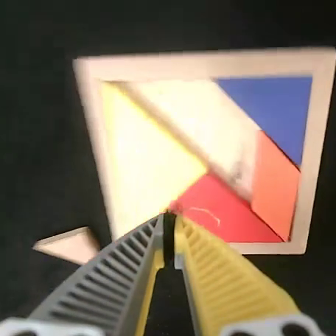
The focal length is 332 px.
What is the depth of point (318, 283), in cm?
23.4
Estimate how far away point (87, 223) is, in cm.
21.5
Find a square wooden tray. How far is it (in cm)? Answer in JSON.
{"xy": [202, 63], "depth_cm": 16.7}
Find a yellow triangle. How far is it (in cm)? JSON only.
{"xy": [142, 162], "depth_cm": 19.4}
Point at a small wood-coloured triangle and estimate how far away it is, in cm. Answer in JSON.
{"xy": [69, 243], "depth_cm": 21.9}
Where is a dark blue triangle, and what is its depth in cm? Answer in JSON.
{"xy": [272, 110], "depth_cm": 17.7}
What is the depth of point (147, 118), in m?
0.181
